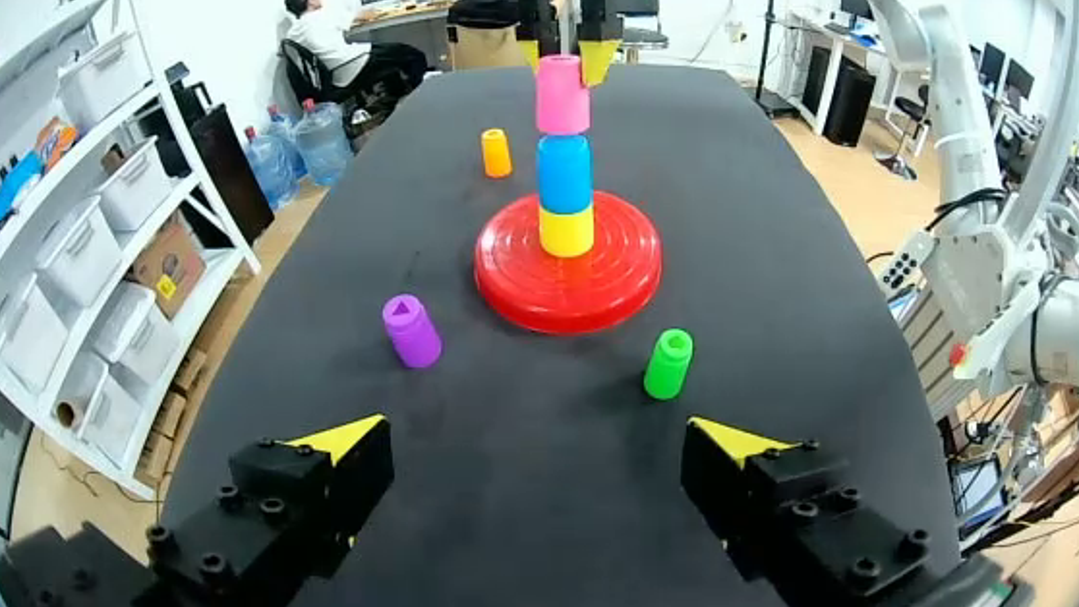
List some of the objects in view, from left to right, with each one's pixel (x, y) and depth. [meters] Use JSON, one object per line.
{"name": "purple plastic cup", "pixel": [410, 331], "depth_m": 0.285}
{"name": "orange plastic cup", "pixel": [497, 161], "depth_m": 0.482}
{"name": "red round plate", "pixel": [602, 289], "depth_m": 0.323}
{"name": "green plastic cup", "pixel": [671, 354], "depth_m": 0.241}

